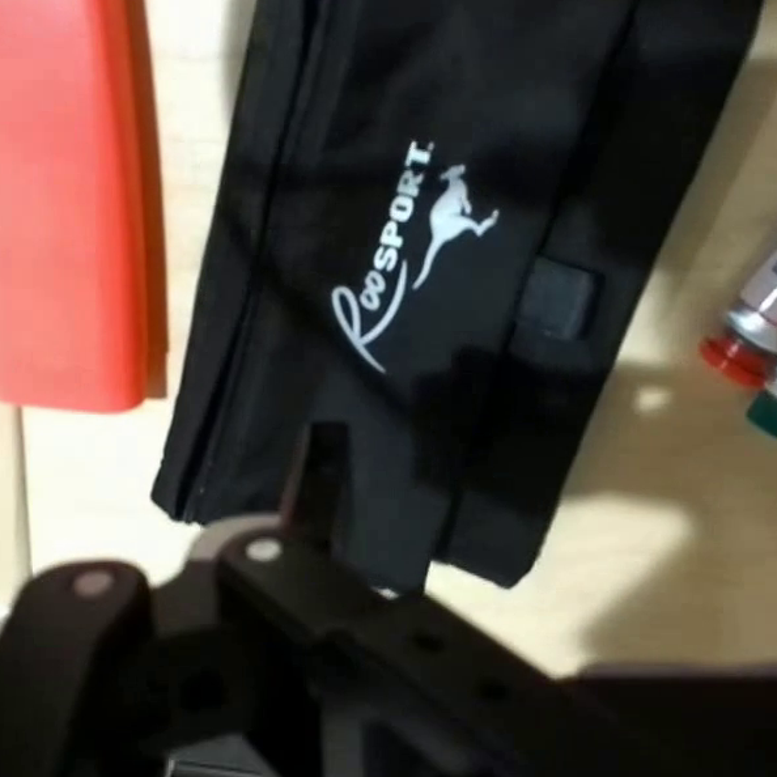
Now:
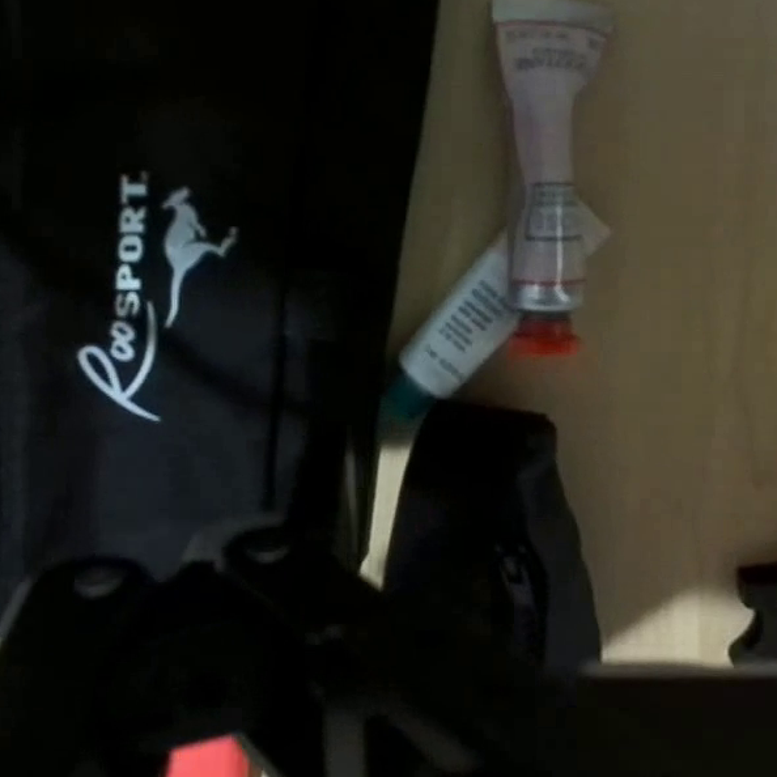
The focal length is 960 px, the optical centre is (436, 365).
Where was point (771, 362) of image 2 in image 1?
out of view
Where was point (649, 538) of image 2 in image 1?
out of view
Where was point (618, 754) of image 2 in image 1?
on the gripper
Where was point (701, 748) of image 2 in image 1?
on the gripper
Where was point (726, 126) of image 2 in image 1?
out of view
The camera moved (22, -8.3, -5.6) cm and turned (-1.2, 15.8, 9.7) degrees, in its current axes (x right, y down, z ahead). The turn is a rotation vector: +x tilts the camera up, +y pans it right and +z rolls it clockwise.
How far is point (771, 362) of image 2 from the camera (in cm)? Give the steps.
Same point in image 1: out of view, so can't triangulate
Depth by eye ~ 27.7 cm
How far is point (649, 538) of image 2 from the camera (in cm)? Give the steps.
Same point in image 1: out of view, so can't triangulate
Depth by eye ~ 29.4 cm
